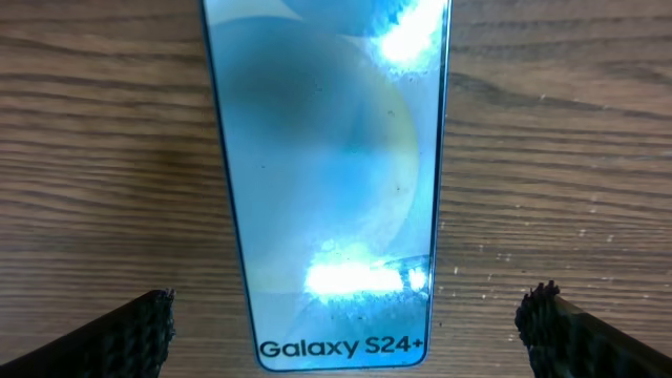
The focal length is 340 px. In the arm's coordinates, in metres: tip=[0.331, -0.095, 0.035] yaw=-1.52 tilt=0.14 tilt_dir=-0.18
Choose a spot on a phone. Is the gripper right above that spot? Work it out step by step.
Phone: at (328, 245)
Where the gripper would land: (331, 248)
Gap right in the image ≈ -0.001 m
Gap up in the image ≈ 0.001 m
Image right, in the arm's axes = (cos(yaw), sin(yaw)) = (cos(-1.52), sin(-1.52)) = (0.051, -0.999)
Image up, in the arm's axes = (-sin(yaw), cos(yaw)) = (0.999, 0.051)
Move = gap right · image right + gap up · image up = -0.001 · (0.051, -0.999) + 0.001 · (0.999, 0.051) = (0.001, 0.001) m
Target = tip + move = (0.331, -0.095) + (0.001, 0.001) = (0.332, -0.094) m
Length of the move = √(0.001² + 0.001²) = 0.001 m
Lined up (within 0.02 m)? 0.001 < 0.02, so yes
